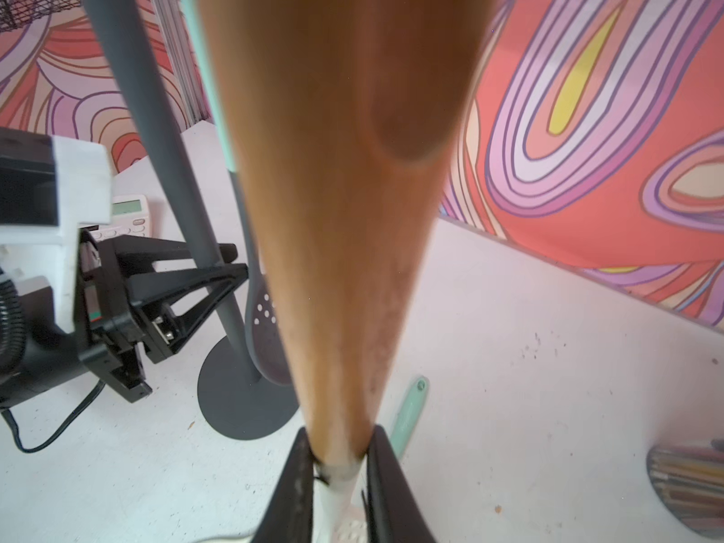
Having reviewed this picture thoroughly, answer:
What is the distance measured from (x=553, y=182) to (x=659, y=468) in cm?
38.0

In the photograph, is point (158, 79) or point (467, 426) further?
point (467, 426)

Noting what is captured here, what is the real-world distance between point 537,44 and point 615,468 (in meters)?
0.51

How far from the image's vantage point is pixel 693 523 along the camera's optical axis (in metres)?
0.36

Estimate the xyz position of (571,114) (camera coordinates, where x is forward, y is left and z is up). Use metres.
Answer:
(0.464, -0.299, 0.211)

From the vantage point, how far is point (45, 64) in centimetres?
45.9

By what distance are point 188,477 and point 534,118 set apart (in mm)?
642

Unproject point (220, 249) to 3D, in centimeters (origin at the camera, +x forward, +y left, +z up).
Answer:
(22.6, 11.0, 1.6)

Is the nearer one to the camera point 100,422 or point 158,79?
point 158,79

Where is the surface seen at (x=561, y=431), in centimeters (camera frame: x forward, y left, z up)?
(41.4, -25.3, -19.1)

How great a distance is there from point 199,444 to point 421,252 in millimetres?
390

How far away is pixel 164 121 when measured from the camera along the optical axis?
0.14m

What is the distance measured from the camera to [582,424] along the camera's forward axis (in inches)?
16.65

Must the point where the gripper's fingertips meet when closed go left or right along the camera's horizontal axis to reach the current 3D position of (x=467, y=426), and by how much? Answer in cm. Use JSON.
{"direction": "right", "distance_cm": 13.9}

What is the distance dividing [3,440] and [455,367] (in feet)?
1.81

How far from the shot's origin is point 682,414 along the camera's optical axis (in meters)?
0.45

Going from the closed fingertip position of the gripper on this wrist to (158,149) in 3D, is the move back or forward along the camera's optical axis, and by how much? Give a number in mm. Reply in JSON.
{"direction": "forward", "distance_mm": 49}

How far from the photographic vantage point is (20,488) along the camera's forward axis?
0.29 m

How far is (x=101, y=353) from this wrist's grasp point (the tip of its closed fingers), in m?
0.14

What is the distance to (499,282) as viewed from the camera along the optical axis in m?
0.54

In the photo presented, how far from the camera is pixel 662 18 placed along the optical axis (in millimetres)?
376

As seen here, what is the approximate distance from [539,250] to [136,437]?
2.278 ft

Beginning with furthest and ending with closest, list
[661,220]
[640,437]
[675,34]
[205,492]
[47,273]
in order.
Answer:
1. [661,220]
2. [640,437]
3. [675,34]
4. [205,492]
5. [47,273]

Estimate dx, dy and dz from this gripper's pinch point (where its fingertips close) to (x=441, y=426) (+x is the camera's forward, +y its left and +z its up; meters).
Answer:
(0.299, -0.106, -0.132)

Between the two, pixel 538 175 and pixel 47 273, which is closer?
pixel 47 273

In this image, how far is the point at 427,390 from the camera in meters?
0.41

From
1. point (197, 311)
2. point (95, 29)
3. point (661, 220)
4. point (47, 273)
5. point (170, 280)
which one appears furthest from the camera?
point (661, 220)
